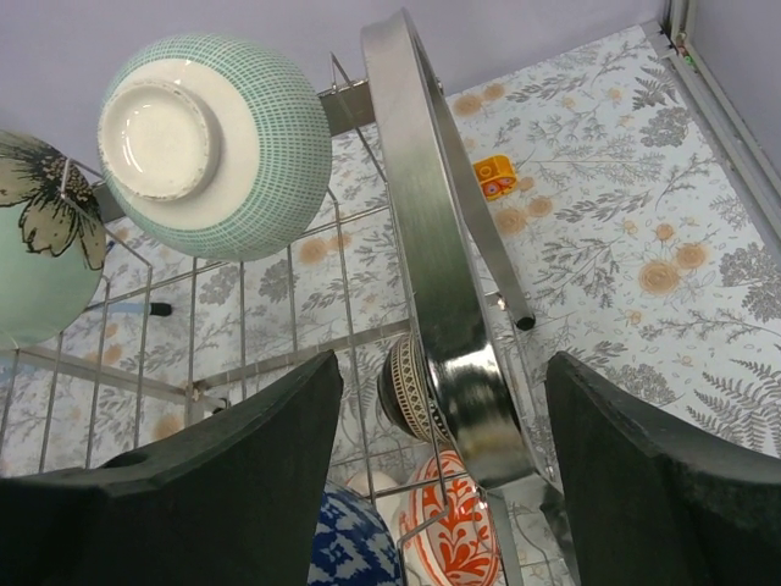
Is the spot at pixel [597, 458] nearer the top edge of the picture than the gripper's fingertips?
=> no
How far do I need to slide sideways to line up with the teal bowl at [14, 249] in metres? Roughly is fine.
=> left by 0.20
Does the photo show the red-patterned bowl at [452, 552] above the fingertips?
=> no
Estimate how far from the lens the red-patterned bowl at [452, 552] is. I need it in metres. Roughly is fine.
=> 0.43
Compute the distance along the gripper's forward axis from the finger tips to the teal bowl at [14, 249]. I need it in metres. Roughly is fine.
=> 0.10
